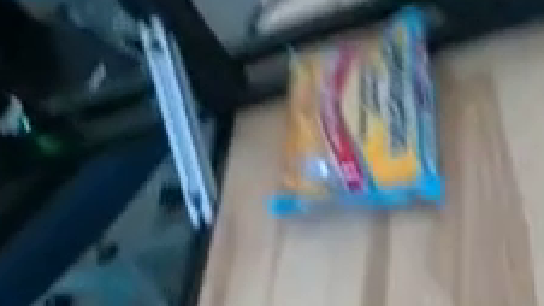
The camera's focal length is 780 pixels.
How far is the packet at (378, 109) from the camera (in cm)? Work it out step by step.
Physical span ≈ 9.9 cm
Endpoints: (290, 118), (431, 104)
Span in pixels = √((431 − 290)² + (118 − 104)²) = 142 px
Depth = focal length × physical span ÷ span in pixels = 780 × 9.9 ÷ 142 = 54.4 cm
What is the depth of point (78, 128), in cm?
77.1
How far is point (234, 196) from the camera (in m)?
0.592
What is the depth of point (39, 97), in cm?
81.3
